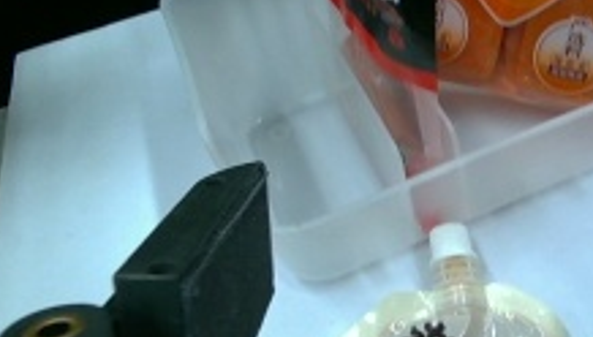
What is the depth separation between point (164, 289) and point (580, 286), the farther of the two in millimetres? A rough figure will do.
Looks like 161 mm.
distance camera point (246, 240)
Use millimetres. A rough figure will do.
Roughly 82 mm from the viewpoint.
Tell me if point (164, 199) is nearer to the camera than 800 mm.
Yes.
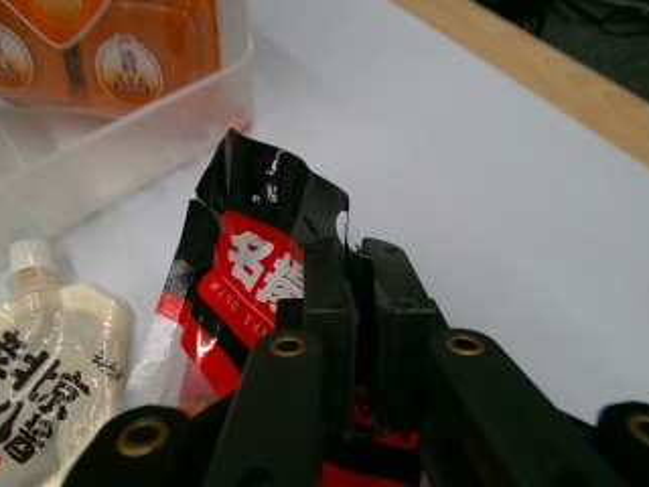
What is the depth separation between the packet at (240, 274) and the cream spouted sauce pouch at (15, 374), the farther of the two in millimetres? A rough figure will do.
Looks like 76 mm.
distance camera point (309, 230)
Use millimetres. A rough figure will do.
Roughly 105 mm from the viewpoint.
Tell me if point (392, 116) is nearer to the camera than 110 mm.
No.
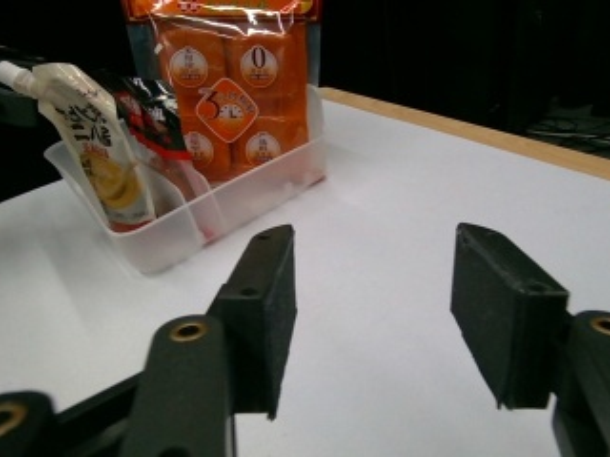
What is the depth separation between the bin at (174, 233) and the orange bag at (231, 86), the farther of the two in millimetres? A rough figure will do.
Looks like 56 mm.
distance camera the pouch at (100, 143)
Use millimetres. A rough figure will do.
Roughly 351 mm from the viewpoint.
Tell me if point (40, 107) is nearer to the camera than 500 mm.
Yes.
